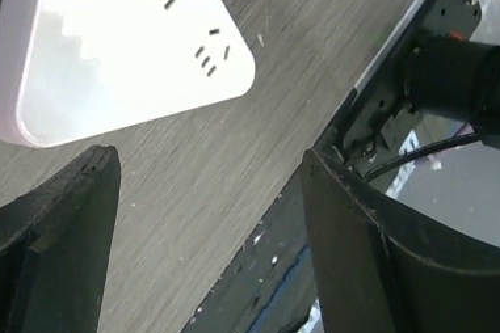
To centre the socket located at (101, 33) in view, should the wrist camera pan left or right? left
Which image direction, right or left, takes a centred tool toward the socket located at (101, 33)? left
